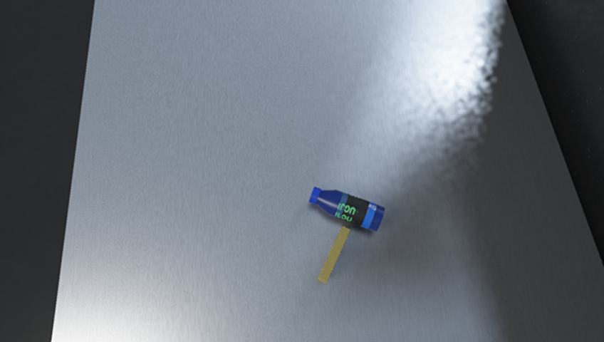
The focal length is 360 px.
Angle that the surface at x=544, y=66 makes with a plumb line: 0°
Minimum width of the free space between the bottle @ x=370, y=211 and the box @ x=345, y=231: 1.8 centimetres
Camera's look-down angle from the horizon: 70°
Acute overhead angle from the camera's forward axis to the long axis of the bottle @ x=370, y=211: 71°
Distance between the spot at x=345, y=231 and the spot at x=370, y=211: 5.7 centimetres
